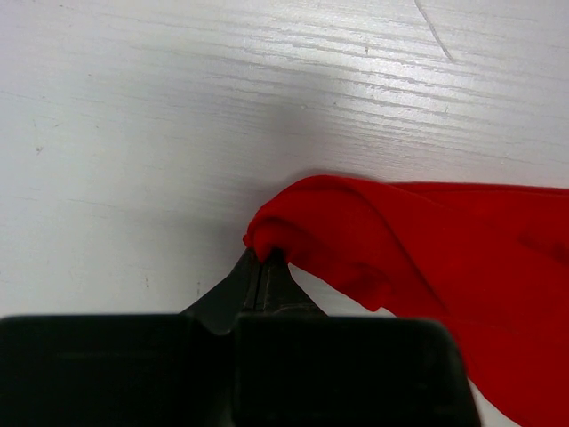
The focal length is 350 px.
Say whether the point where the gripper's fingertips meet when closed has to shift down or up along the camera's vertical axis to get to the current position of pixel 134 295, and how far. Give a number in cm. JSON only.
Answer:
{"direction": "down", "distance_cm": 2.1}

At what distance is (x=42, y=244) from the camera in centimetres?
16.3

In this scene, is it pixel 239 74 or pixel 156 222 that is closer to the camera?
pixel 239 74

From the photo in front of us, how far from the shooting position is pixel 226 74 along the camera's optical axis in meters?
0.133

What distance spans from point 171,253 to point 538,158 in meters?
0.156

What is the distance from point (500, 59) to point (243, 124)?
0.097m

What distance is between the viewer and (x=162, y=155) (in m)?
0.145

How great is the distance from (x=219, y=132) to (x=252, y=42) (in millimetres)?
36

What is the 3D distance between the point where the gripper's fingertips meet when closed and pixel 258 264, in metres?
0.028

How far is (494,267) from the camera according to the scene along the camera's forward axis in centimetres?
14.1

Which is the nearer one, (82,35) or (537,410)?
(82,35)

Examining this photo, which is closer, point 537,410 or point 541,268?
point 541,268

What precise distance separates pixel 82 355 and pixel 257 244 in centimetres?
11.0

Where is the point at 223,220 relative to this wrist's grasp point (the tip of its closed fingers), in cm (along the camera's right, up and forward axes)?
(-1.8, 1.5, 0.2)

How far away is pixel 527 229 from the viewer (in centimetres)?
13.8

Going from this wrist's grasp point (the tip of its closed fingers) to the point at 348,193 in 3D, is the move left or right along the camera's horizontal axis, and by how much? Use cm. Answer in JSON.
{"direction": "right", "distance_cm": 3.4}

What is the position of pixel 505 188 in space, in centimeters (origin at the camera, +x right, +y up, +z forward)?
(9.0, 1.1, 13.7)

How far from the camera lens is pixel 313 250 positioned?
148 mm

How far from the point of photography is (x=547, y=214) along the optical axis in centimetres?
13.6

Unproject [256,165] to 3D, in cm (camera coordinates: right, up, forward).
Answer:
(-0.9, 2.1, 14.3)

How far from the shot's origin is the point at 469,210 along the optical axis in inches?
5.42

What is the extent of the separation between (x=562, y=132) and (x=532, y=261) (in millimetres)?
51

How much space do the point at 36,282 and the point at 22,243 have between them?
21mm

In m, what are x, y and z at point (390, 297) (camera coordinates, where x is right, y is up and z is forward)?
(0.050, -0.035, 0.153)

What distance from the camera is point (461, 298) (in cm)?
14.6
